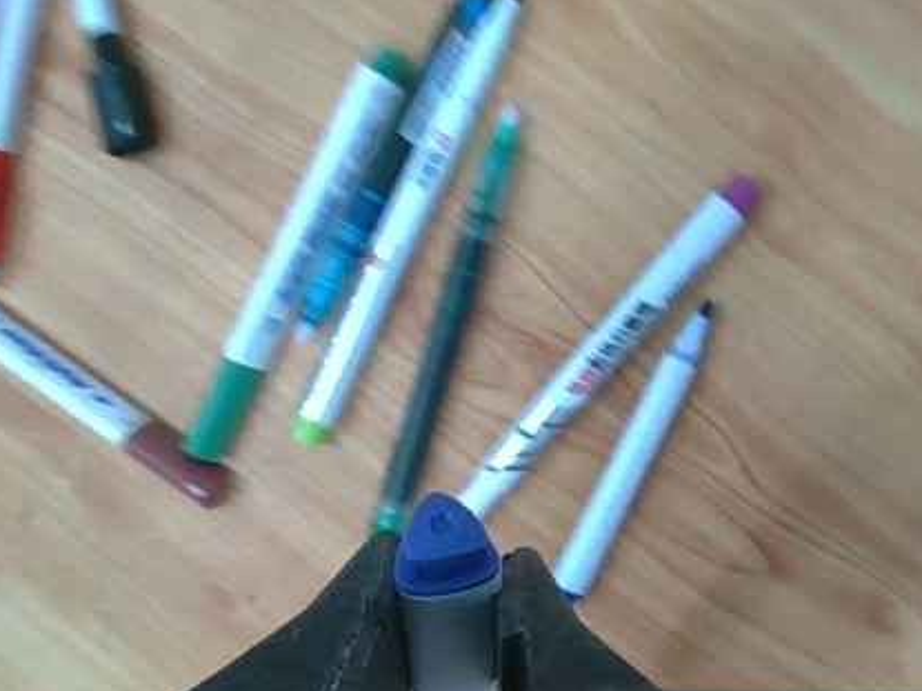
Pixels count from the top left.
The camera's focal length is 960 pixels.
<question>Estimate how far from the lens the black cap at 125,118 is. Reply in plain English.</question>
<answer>Depth: 0.263 m.</answer>
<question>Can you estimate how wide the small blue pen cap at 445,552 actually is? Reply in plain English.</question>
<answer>I'd say 0.012 m.</answer>
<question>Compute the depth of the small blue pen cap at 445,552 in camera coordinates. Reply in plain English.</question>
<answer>0.129 m, roughly.</answer>
